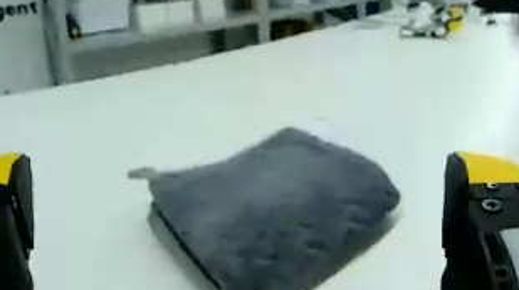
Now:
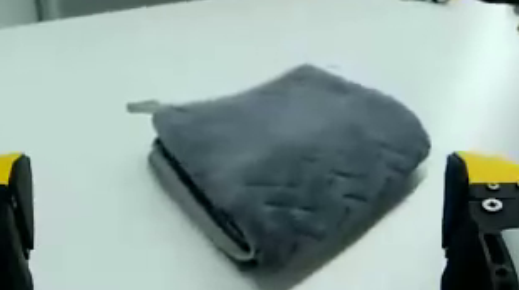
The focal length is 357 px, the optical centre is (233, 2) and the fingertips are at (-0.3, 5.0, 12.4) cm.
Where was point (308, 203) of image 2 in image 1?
[272, 253]
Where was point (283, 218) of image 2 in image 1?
[247, 266]
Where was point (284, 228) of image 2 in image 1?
[247, 274]
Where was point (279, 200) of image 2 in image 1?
[247, 251]
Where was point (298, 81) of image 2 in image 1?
[279, 144]
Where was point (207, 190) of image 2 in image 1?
[191, 245]
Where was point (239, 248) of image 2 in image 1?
out of view
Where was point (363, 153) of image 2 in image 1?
[327, 208]
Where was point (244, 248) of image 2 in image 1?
out of view
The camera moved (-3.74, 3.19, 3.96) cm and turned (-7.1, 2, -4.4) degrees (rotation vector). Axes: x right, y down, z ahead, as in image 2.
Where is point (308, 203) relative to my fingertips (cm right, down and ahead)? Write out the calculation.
Same point in image 1: (272, 253)
Lens distortion: too large to triangulate
Estimated depth ≈ 18.3 cm
Right of the camera ≈ 4.4 cm
Down from the camera ≈ 11.9 cm
Offset = (right, down, depth) - fingertips = (4.4, 11.9, 18.3) - (-0.3, 5.0, 12.4) = (4.7, 6.9, 5.9) cm
Between the fingers? no
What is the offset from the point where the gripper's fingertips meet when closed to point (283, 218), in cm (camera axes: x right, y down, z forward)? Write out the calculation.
Same point in image 1: (247, 266)
Lens distortion: too large to triangulate
Estimated depth ≈ 17.1 cm
Right of the camera ≈ 2.8 cm
Down from the camera ≈ 12.1 cm
Offset = (right, down, depth) - fingertips = (2.8, 12.1, 17.1) - (-0.3, 5.0, 12.4) = (3.1, 7.1, 4.7) cm
Between the fingers? no
